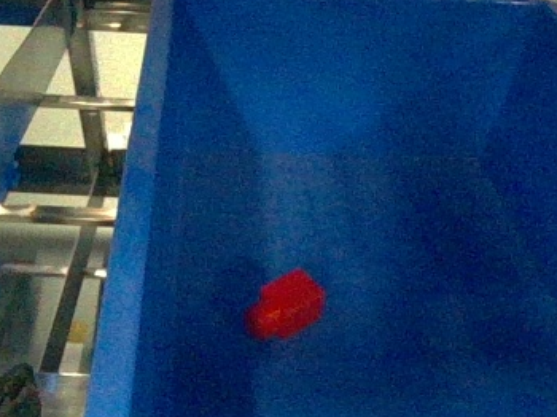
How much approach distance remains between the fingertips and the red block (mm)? 304
